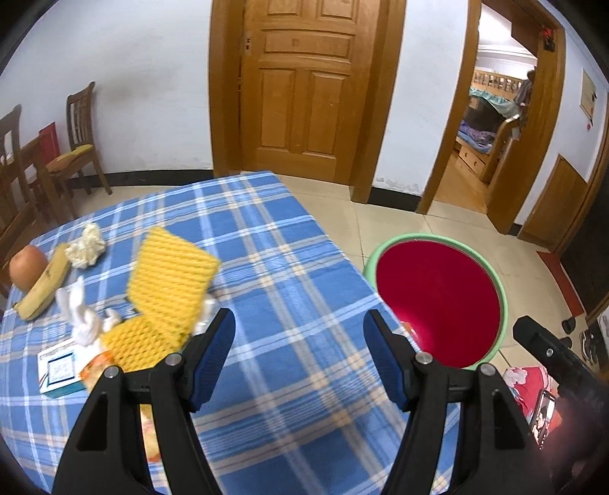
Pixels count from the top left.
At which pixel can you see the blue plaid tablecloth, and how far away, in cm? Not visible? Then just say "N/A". (267, 267), 25 cm
